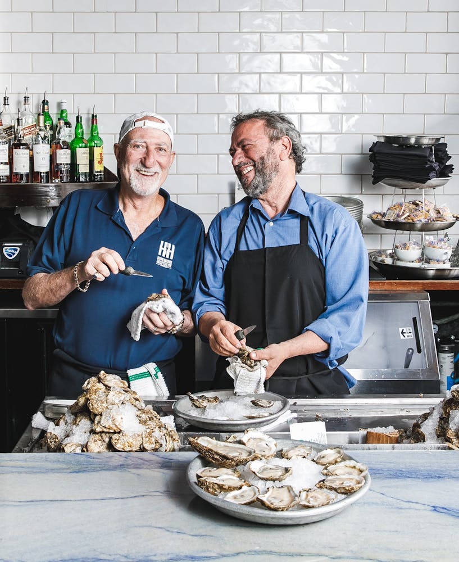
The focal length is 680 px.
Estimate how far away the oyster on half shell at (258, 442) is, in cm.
146.8
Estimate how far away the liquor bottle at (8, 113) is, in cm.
446.3
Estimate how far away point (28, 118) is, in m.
4.426
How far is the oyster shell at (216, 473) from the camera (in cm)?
133.3
